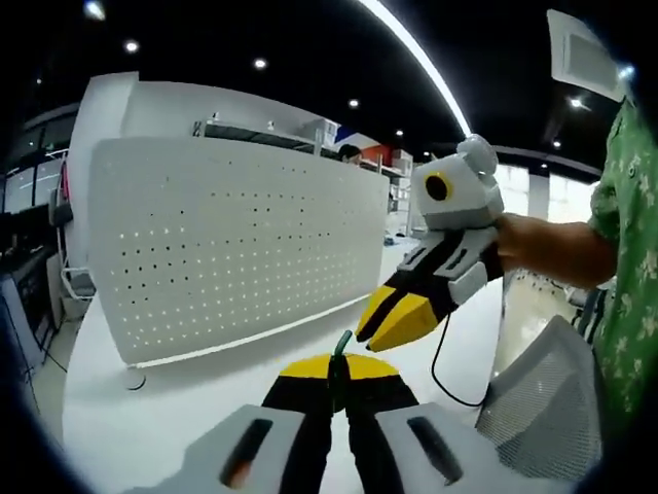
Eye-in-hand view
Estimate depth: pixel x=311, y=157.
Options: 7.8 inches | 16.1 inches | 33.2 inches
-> 16.1 inches
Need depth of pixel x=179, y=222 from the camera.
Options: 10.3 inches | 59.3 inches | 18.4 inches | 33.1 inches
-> 10.3 inches
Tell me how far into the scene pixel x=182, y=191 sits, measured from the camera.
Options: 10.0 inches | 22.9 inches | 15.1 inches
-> 10.0 inches
